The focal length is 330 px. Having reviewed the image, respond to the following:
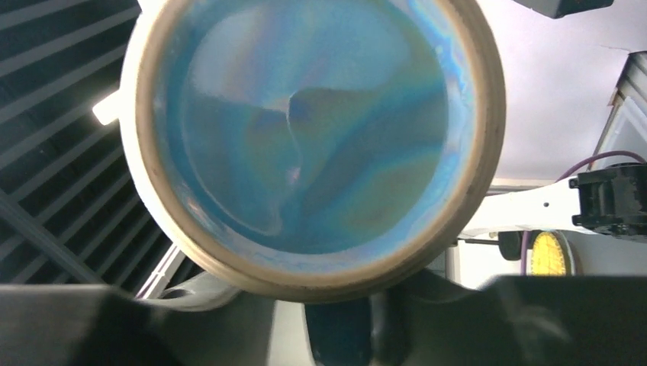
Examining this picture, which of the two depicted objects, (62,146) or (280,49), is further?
(62,146)

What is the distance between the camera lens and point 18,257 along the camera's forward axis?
208.1 centimetres

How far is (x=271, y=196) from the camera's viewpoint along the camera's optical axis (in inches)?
2.94

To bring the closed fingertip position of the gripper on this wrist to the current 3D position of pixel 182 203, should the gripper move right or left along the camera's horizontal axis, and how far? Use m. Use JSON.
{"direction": "left", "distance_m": 0.022}

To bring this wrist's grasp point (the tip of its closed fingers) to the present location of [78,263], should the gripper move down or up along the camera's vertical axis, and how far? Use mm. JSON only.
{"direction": "down", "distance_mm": 529}

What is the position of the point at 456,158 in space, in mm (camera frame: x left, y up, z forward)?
(-29, 6, 71)

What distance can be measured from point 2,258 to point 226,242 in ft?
9.10

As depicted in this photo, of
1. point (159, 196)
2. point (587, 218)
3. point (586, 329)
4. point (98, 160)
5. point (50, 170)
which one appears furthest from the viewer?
point (98, 160)

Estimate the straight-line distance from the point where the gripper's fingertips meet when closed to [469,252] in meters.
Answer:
2.40

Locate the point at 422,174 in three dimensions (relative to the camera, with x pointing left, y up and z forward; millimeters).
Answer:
(-22, 3, 74)

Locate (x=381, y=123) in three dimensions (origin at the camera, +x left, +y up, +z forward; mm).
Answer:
(-13, 14, 76)

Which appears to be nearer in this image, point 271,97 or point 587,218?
point 271,97

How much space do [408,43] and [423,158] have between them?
25mm

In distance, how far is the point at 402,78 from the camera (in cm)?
7.4

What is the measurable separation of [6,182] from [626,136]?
2859 mm

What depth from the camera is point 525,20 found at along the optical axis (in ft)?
1.81

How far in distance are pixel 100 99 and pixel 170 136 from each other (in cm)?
302.0

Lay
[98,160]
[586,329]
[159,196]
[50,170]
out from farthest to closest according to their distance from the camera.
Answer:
1. [98,160]
2. [50,170]
3. [159,196]
4. [586,329]

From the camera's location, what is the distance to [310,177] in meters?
0.07

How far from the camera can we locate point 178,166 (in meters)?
0.07

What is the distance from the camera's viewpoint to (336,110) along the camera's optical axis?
2.99 inches

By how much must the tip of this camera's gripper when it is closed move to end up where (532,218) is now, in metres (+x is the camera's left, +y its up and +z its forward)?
(-0.283, -0.025, 0.283)

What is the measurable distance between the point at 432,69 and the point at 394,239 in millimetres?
38

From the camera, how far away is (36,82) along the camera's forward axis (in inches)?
82.15

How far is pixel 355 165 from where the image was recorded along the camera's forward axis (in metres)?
0.08
